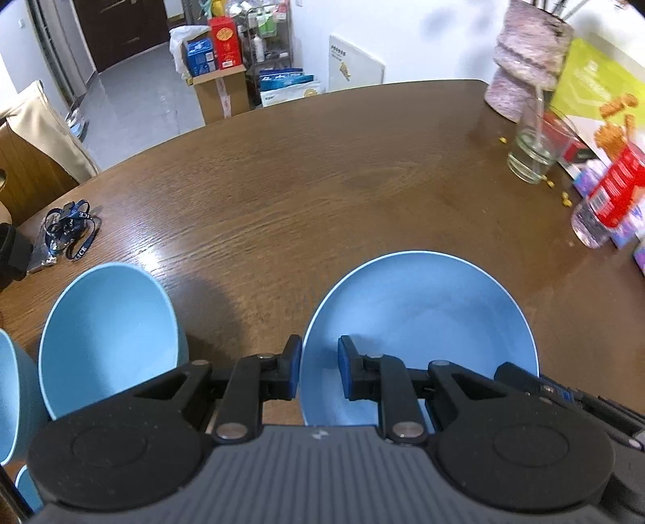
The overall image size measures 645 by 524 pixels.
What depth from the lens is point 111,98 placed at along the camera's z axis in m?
2.148

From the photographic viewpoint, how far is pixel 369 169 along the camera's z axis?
348 mm

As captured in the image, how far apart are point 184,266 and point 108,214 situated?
0.544ft

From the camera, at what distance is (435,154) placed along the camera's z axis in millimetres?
366

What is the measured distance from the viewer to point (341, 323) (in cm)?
16.8

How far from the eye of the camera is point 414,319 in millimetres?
177

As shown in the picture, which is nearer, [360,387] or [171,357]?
[360,387]

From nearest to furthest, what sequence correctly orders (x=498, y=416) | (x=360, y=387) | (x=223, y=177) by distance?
1. (x=498, y=416)
2. (x=360, y=387)
3. (x=223, y=177)

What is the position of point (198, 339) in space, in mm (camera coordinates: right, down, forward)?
(-109, 61, 249)

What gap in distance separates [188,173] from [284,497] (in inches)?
15.36

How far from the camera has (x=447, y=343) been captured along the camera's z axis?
17.3cm

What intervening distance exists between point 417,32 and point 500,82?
415 mm

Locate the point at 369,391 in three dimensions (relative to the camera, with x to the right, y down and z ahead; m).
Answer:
(0.017, 0.043, 0.100)

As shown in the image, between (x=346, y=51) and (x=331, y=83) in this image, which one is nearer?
(x=346, y=51)

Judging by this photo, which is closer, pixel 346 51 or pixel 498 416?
pixel 498 416

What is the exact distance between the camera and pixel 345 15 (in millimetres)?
876

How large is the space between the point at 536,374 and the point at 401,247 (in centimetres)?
18.6

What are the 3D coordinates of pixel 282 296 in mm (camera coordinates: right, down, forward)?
(-34, 24, 269)

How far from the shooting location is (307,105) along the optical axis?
42.6 centimetres

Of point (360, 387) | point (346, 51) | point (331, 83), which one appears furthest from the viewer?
point (331, 83)

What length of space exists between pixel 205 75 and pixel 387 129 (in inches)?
57.38

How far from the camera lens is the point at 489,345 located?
0.540 ft

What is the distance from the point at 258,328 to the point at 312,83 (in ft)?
4.661
